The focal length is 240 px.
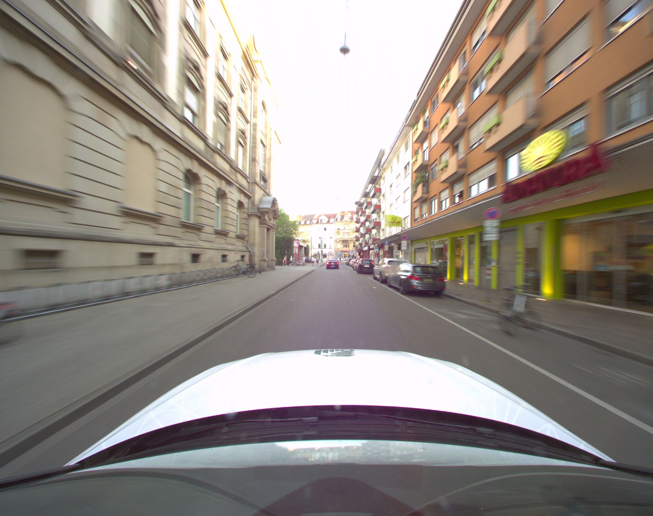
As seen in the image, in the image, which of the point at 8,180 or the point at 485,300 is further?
the point at 485,300

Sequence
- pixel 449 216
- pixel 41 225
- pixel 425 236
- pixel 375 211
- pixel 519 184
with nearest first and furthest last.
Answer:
pixel 41 225, pixel 519 184, pixel 449 216, pixel 425 236, pixel 375 211

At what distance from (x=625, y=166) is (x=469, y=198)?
9023 millimetres

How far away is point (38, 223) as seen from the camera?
6108mm

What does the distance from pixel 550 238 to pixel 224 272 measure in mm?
15515

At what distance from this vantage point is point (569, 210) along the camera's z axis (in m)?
8.26

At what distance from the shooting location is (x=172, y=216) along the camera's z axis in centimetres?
1132

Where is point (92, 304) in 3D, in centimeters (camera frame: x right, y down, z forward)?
(-641, 128, 655)

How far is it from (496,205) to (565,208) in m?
2.17

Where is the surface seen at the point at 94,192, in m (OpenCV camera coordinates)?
(-7.34, -1.97, 7.57)

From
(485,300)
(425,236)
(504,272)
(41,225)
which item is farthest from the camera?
(425,236)

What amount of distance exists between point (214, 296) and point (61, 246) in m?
4.16

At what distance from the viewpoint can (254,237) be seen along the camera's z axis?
21.3 m

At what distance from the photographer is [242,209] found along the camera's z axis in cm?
2043

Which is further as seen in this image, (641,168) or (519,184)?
(519,184)

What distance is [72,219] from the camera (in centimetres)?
700

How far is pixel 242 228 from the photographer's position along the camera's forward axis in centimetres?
2045

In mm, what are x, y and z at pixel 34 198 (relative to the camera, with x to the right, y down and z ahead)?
(-7387, -1435, 6090)

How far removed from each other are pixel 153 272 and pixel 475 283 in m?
15.6

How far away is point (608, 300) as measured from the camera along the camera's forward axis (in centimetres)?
810

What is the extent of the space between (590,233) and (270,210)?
22.7 meters

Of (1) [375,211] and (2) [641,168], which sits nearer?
(2) [641,168]

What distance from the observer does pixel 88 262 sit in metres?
7.19
